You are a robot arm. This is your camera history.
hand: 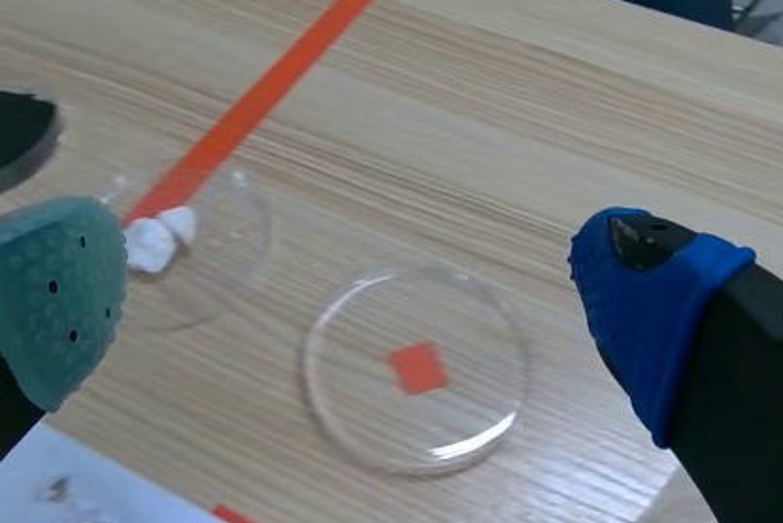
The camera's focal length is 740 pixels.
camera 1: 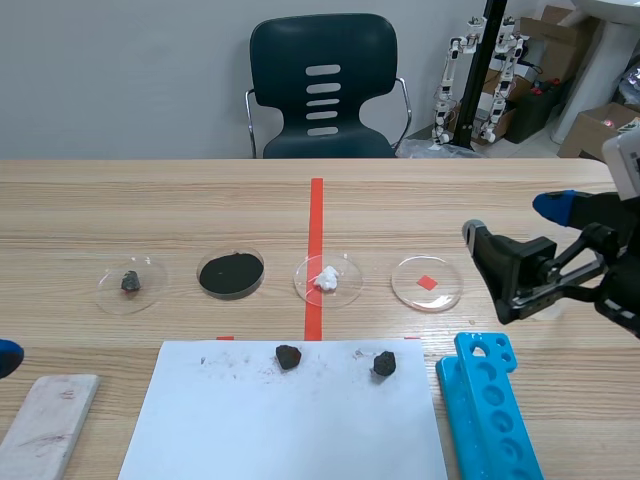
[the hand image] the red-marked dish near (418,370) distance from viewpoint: 306 millimeters.
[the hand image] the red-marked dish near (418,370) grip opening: 93 millimeters.
